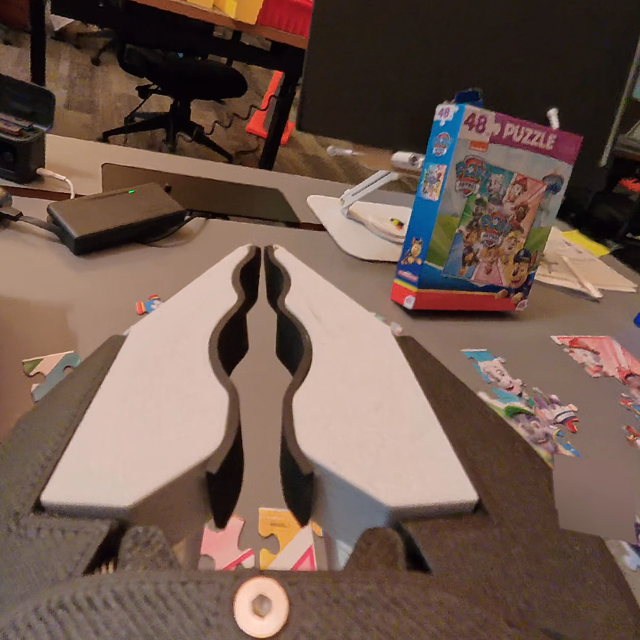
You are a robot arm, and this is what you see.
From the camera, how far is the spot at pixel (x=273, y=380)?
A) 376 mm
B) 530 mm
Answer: A
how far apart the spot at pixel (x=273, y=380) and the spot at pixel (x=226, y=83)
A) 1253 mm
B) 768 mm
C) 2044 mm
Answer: C
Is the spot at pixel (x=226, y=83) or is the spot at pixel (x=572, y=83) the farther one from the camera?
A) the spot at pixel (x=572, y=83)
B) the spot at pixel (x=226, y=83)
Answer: B
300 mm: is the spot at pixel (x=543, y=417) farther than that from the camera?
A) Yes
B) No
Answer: A
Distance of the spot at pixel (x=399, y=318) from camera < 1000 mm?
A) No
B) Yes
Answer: B
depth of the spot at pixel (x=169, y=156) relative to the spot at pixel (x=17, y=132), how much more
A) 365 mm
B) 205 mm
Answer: B
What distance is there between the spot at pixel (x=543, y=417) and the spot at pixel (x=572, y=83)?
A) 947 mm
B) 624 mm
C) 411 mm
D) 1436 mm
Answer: C
